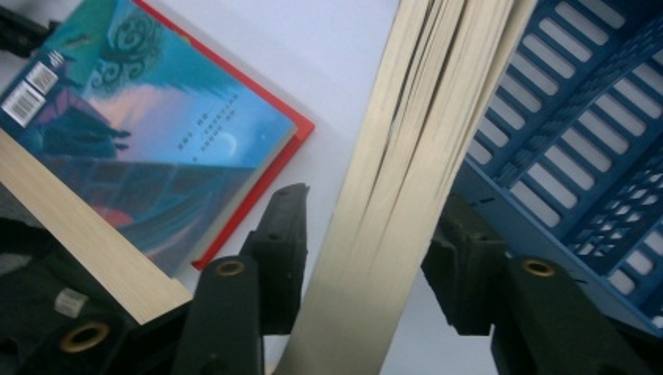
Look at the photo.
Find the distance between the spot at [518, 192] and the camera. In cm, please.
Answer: That's 31 cm.
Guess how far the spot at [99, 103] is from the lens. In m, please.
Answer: It's 0.31 m away.
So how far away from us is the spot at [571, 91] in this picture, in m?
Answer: 0.32 m, roughly.
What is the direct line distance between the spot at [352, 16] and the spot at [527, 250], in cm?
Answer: approx 28 cm
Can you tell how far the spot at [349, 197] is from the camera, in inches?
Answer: Looks like 3 in.
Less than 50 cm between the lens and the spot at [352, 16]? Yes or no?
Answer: Yes
